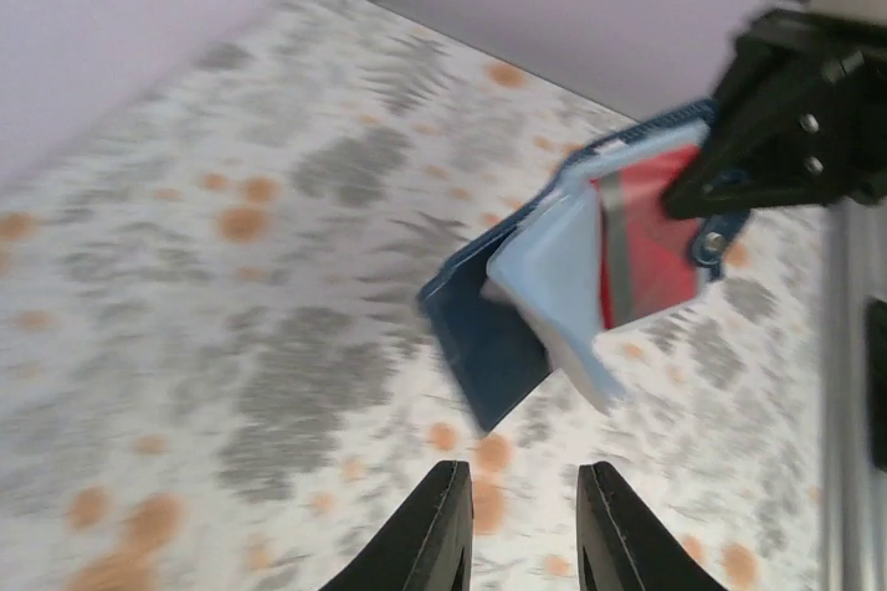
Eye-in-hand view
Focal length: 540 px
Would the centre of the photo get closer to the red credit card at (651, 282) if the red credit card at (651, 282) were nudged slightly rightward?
No.
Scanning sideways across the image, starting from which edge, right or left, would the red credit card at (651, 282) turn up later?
Left.
